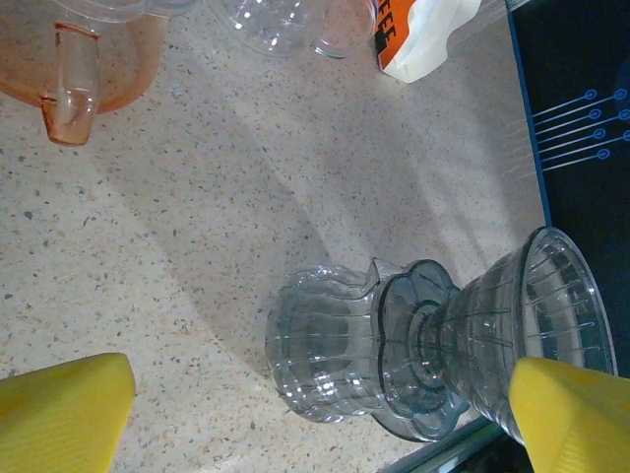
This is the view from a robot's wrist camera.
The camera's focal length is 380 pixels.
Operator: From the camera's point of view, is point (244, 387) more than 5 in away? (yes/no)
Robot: yes
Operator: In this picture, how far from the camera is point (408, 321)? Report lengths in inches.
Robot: Looks like 8.1 in.
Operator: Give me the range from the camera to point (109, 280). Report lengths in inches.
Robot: About 8.1 in.
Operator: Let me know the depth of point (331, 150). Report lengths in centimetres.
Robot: Approximately 33.9 cm.
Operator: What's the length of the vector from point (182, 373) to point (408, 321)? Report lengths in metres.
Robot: That's roughly 0.132 m.
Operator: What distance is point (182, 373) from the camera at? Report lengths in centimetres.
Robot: Roughly 22.2 cm.
